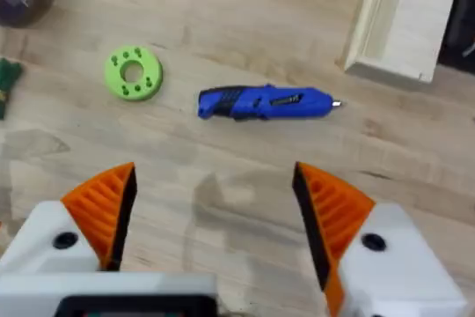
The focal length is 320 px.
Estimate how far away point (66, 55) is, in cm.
52.9
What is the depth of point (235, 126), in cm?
51.6
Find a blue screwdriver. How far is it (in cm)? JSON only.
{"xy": [265, 100], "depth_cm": 47.7}
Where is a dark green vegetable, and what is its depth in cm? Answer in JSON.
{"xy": [0, 86], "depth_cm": 50.6}
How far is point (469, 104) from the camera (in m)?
0.514
